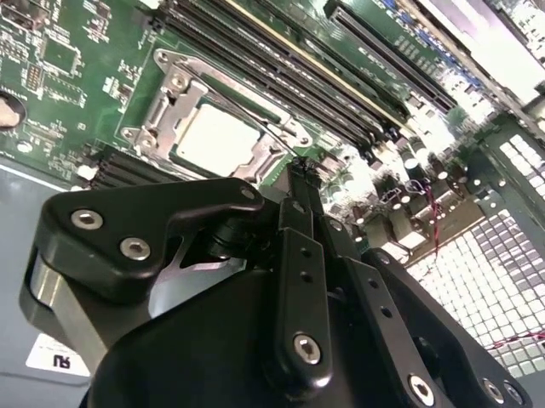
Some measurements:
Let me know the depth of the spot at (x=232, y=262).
117 millimetres.
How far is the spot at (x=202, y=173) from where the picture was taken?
226 millimetres.
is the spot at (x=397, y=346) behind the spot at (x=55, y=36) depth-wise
No.
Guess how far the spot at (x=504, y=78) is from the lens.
115 millimetres.
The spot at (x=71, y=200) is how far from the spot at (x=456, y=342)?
100 millimetres.
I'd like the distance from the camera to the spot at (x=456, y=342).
86 millimetres.
